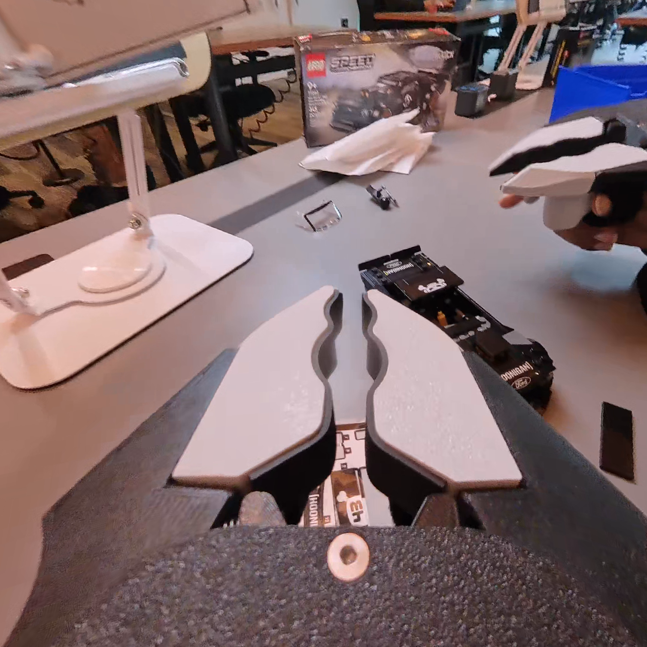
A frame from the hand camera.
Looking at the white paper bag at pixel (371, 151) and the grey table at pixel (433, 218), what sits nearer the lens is the grey table.
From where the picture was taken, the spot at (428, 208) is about 426 mm away.
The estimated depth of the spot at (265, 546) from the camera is 51 mm.
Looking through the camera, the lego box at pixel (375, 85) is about 556 mm away.
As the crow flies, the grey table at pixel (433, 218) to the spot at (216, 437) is 395 mm.
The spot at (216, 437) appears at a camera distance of 73 mm.
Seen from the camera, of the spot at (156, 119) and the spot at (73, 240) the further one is the spot at (156, 119).
